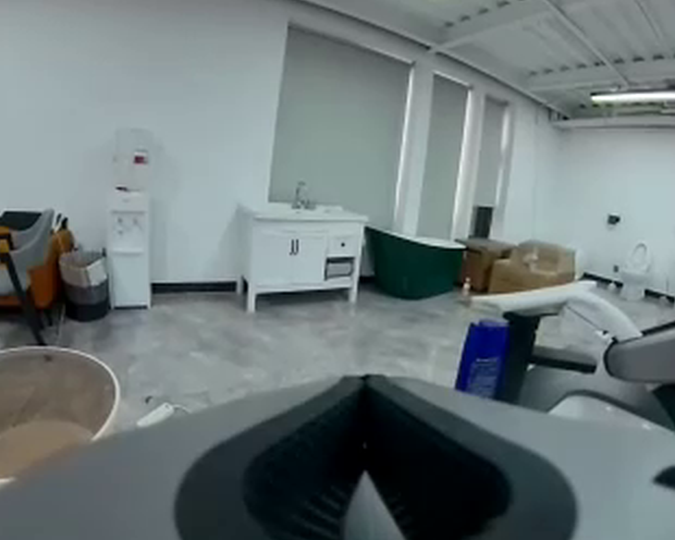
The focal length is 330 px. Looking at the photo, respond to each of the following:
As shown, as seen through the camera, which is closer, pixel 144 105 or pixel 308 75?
pixel 144 105

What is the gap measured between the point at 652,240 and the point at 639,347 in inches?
216.62

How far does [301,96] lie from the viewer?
9.080 ft

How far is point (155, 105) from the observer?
2.180 m

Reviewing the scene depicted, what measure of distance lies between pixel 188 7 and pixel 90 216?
1.833 meters

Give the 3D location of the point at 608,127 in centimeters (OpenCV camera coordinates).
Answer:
(412.8, -205.7, 376.0)

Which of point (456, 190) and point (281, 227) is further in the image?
point (456, 190)

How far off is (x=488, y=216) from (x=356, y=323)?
9.902 feet

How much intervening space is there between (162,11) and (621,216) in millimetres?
6139

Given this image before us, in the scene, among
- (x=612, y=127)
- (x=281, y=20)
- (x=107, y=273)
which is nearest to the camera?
(x=107, y=273)

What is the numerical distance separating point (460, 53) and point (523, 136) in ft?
6.008

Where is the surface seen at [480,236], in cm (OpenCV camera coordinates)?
(204.5, -45.4, 444.5)

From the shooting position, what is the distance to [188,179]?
8.093 feet

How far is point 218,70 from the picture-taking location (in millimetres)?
2312

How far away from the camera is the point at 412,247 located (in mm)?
2913

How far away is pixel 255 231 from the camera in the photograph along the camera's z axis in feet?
7.774

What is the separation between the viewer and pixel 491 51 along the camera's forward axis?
312.3 centimetres

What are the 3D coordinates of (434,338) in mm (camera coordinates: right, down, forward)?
(719, 526, 2411)

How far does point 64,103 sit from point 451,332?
11.300 ft

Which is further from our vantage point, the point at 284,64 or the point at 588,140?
the point at 588,140

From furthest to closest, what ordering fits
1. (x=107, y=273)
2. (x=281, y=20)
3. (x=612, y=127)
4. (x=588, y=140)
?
(x=588, y=140) → (x=612, y=127) → (x=281, y=20) → (x=107, y=273)

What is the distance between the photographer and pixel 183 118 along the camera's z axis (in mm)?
2310

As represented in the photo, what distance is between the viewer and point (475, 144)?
3.844 metres
